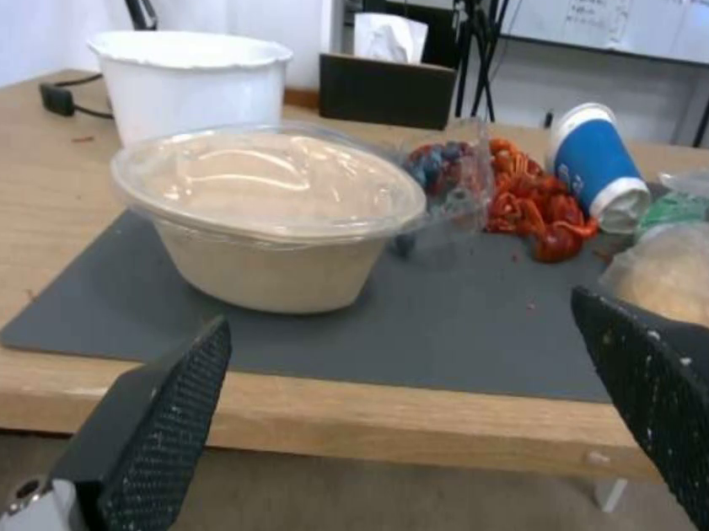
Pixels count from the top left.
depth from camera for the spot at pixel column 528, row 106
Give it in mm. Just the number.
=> 2654
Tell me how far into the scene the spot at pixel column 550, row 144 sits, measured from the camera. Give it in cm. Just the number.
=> 51.5
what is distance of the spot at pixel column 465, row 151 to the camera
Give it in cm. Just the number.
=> 47.9
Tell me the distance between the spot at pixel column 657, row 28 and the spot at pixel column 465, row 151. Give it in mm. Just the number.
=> 2639
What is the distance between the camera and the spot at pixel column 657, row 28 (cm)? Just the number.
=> 233.7
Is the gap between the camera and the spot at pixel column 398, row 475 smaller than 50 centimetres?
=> no
